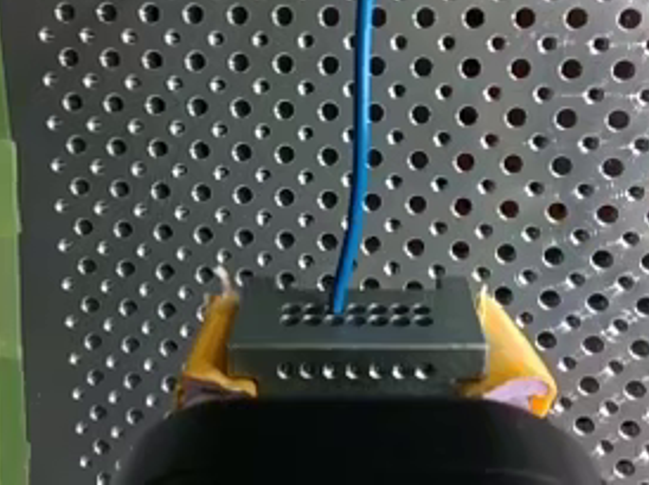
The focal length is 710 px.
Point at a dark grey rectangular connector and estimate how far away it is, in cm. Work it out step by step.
Location: (403, 346)
Opposite edges: (230, 337), (484, 337)
Apparent size = 484 − 230 = 254 px
Physical size ≈ 4.0 cm
Distance = focal length × physical size ÷ apparent size = 710 × 4.0 ÷ 254 = 11.2 cm
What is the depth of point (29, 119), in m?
0.336
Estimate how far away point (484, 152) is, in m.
0.305
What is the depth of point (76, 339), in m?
0.363
